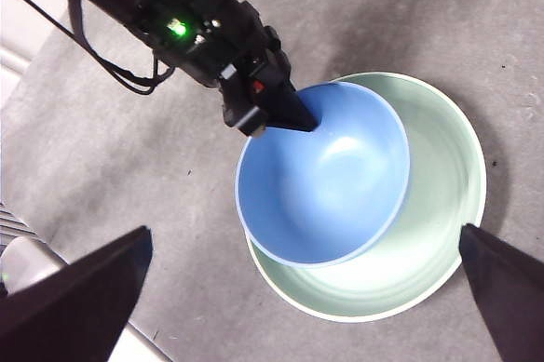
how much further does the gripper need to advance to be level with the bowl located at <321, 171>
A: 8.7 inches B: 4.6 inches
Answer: A
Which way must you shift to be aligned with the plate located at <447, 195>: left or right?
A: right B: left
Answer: A
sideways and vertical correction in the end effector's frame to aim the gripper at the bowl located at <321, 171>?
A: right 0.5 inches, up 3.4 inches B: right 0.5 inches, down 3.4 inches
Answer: B
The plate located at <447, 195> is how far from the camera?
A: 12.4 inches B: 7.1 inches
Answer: A
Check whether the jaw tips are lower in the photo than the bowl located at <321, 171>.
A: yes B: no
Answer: A
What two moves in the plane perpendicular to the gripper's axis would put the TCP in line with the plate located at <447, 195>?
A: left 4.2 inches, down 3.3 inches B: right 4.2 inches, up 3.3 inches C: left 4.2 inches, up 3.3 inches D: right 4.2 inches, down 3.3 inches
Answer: D
